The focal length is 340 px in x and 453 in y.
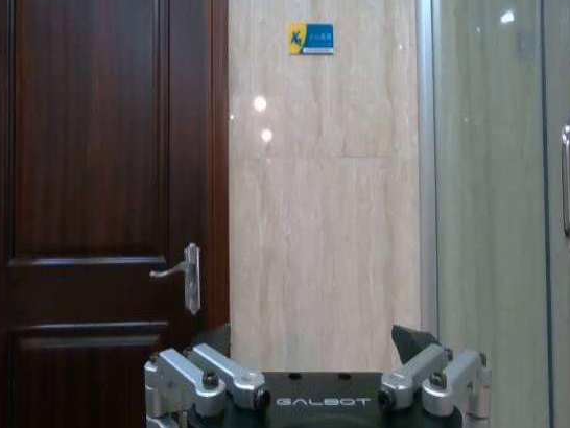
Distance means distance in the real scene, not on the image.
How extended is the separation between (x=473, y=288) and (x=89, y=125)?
108.5cm

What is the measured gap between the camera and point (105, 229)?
3.292ft

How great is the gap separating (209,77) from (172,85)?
0.177 meters

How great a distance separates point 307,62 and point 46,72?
764 mm

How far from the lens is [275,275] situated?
90.8cm

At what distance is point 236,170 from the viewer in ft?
3.015

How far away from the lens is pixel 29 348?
98.6 cm

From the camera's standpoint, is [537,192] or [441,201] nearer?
[537,192]

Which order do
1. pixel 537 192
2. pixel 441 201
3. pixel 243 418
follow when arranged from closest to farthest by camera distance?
1. pixel 243 418
2. pixel 537 192
3. pixel 441 201

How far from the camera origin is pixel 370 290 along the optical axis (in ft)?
2.991

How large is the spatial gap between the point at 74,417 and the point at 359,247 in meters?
0.893

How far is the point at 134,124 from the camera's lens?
101.8 cm

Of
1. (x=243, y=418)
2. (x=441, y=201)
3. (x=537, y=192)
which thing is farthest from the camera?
(x=441, y=201)

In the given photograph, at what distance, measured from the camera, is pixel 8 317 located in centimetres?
98.8

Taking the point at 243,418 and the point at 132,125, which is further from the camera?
the point at 132,125

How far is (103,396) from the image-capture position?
0.987 m

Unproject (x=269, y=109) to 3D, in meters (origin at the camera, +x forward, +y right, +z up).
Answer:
(0.930, -0.042, 0.213)

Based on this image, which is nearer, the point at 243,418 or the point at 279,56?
the point at 243,418

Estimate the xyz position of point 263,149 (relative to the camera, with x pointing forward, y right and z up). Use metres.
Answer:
(0.924, -0.058, 0.129)

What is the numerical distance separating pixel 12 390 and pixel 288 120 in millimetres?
976

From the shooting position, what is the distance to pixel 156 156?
3.333ft

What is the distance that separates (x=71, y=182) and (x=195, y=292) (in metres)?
0.438

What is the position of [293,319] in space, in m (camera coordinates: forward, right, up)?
(0.904, 0.023, -0.212)
